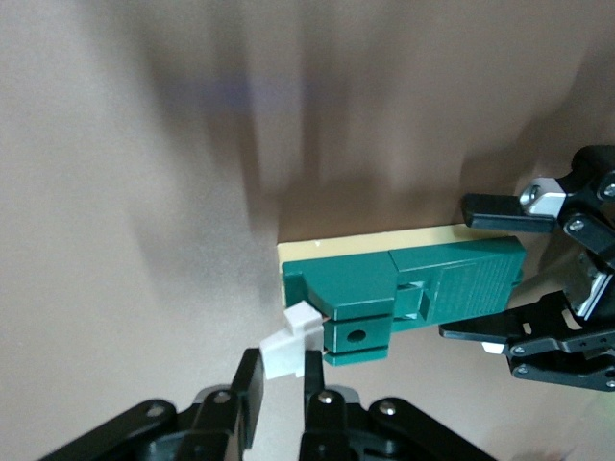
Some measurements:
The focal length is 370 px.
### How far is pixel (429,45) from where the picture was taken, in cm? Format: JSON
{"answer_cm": 14.5}

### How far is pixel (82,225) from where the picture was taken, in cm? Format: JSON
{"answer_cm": 16.5}

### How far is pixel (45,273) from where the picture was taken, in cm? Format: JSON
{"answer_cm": 17.6}

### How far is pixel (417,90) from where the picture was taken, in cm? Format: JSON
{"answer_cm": 15.5}

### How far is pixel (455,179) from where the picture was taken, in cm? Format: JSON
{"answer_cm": 18.3}

